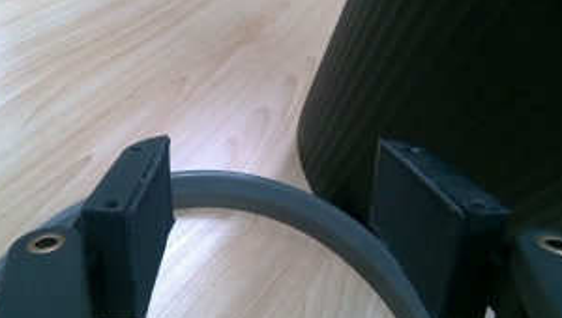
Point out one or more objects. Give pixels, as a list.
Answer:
- ring [253,186]

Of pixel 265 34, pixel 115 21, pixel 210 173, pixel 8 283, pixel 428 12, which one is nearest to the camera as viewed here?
pixel 8 283

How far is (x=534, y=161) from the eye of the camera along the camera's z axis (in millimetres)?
169

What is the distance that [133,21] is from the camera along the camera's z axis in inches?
12.77

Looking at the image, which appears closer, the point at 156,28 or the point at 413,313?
the point at 413,313

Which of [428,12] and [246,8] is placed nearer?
[428,12]

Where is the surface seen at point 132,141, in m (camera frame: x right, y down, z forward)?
(-0.097, -0.012, 0.257)

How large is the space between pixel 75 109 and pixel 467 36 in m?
0.229

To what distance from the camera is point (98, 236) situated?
0.225 ft

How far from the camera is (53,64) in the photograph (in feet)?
0.897

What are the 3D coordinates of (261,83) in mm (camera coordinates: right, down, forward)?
(-17, -61, 326)

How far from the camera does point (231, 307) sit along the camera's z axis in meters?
0.217

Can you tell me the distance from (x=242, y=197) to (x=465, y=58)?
0.449ft

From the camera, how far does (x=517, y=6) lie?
14.4cm

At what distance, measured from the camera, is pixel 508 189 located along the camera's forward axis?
0.183 metres

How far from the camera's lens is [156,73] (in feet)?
0.975

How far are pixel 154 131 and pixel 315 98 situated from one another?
109 mm
